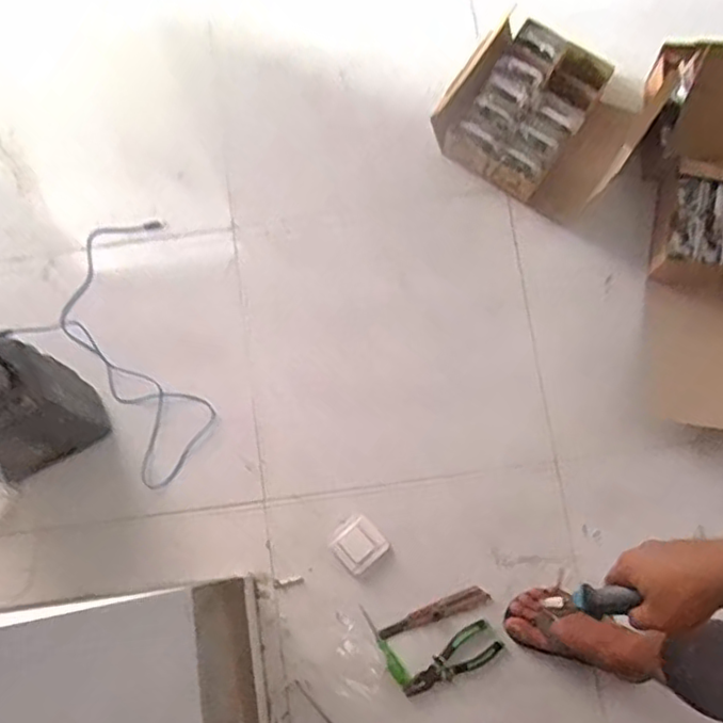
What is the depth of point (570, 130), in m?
1.178
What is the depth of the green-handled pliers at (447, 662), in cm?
115.4
